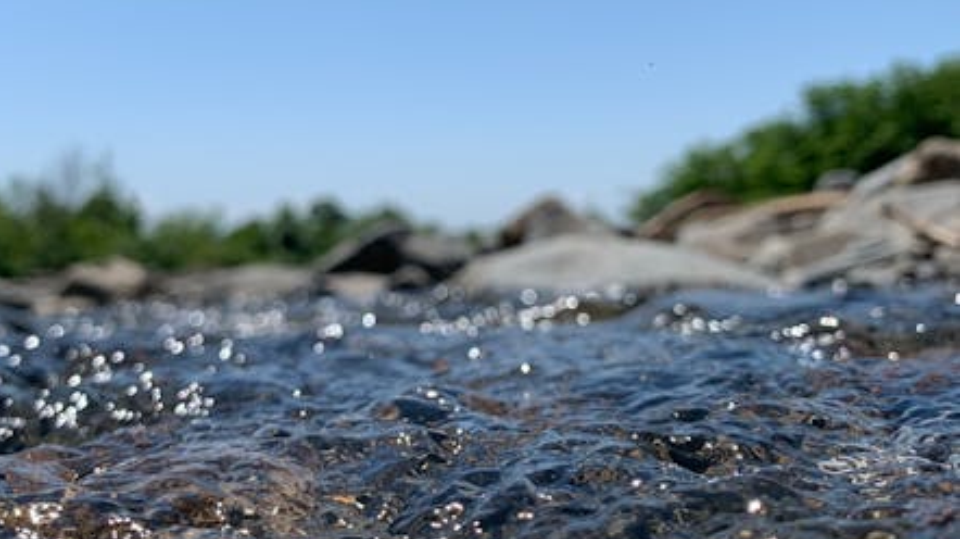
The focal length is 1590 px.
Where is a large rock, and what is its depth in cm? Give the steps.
Location: (602, 268)
Edges: (465, 268), (767, 281)
Span in pixels = sqrt((767 - 465)**2 + (281 - 268)**2) = 302 px
True span ~ 68.0 cm
Distance from the camera = focal length * true span / span in pixels = 1590 * 68.0 / 302 = 358.0 cm
